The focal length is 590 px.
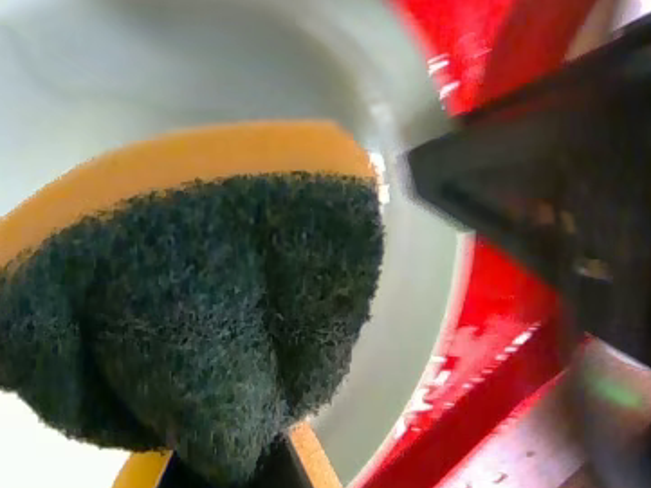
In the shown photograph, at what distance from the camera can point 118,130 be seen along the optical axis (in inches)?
5.38

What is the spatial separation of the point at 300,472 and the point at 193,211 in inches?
1.37

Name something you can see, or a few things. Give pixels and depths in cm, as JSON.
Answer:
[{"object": "green-and-yellow sponge", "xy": [184, 316], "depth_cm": 7.1}]

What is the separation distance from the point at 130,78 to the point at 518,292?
0.579 feet

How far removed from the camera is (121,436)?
7.5 cm

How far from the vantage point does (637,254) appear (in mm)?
131

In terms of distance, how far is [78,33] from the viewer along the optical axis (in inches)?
4.92

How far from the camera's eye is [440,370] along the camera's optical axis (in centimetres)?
23.5

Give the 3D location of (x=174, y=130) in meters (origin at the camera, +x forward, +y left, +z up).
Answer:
(0.145, 0.039, 0.029)

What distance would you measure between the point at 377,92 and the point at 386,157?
2.0cm

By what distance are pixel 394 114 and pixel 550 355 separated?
142 mm

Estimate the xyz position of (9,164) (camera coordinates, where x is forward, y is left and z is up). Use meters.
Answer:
(0.124, 0.072, 0.018)

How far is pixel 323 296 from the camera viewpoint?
0.08 meters

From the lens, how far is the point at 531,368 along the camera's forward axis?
25.9 cm

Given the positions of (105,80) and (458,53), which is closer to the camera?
(105,80)

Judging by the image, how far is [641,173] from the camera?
12.4 cm

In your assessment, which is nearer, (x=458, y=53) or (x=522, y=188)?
(x=522, y=188)

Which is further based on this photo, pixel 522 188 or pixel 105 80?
pixel 522 188
